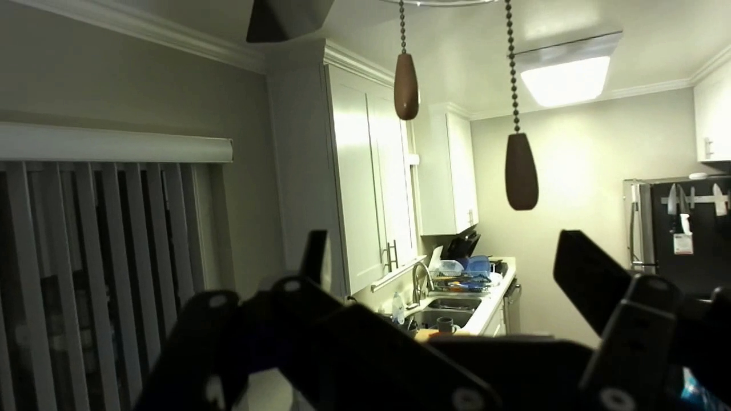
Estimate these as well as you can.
> Let me know whether the spot at pixel <461, 18> is farther from the camera than 90 cm.
A: No
B: Yes
B
> Check: the spot at pixel <651, 255> nearer than 190 cm to camera?
A: No
B: Yes
A
> Need the closer of the spot at pixel <472, 315> and the spot at pixel <198, 95> to the camera.
A: the spot at pixel <472, 315>
B: the spot at pixel <198, 95>
B
